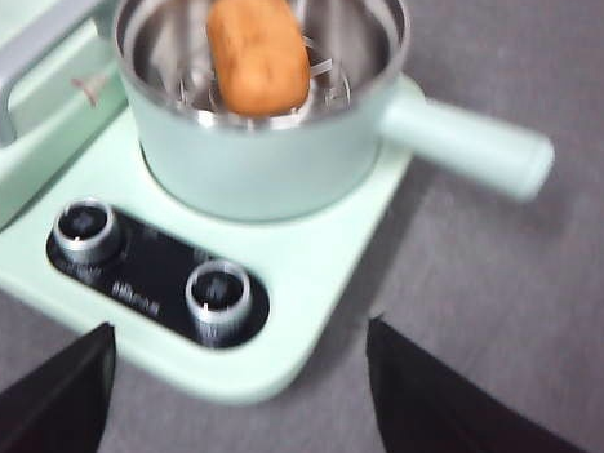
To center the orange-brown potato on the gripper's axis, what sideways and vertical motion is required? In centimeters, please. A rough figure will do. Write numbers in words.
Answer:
Right: one centimetre, up: four centimetres.
